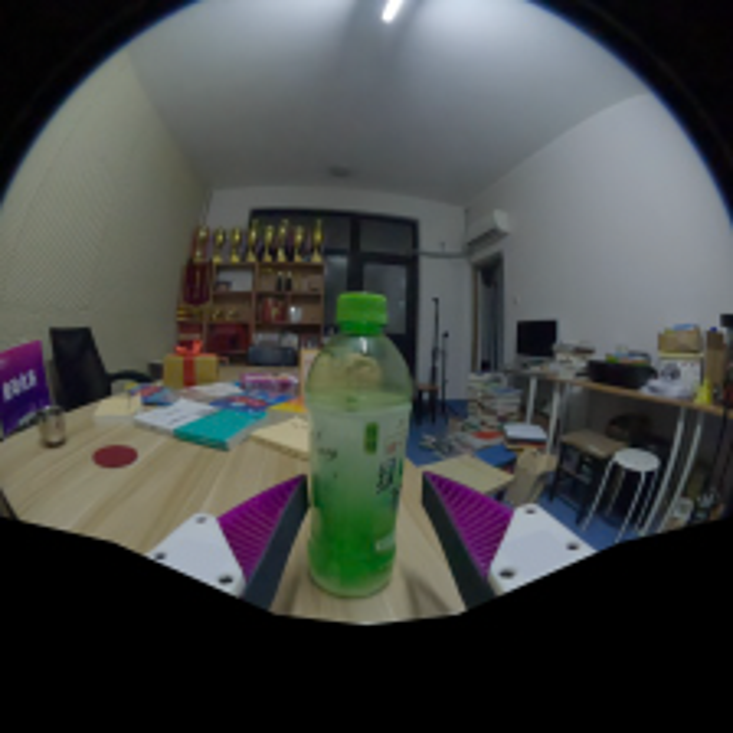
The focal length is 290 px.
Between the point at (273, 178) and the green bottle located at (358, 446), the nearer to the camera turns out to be the green bottle located at (358, 446).
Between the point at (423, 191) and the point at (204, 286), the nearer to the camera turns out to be the point at (204, 286).
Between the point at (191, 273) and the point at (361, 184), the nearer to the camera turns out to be the point at (191, 273).
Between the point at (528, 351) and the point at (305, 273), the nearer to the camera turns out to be the point at (528, 351).
